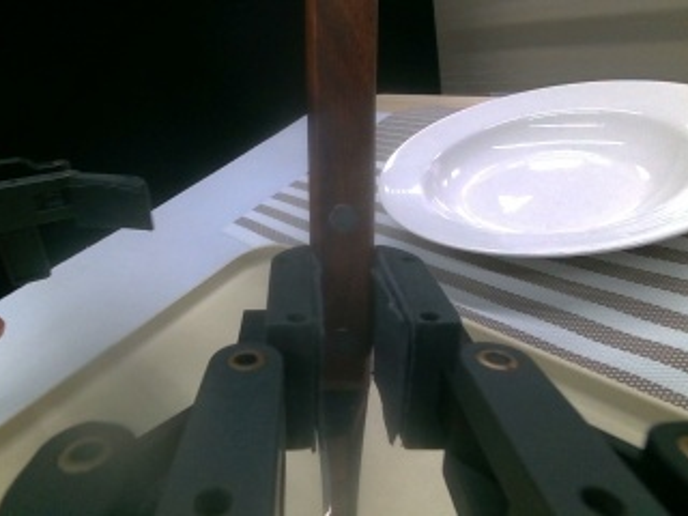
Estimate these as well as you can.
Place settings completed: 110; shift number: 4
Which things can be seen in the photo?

Plate, striped placemat, beige tray, knife, gripper jaws

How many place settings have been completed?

110 place settings have been completed.

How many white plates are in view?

There is one white plate.

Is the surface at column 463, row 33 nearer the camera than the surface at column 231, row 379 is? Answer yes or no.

No

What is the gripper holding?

A knife by its wooden handle

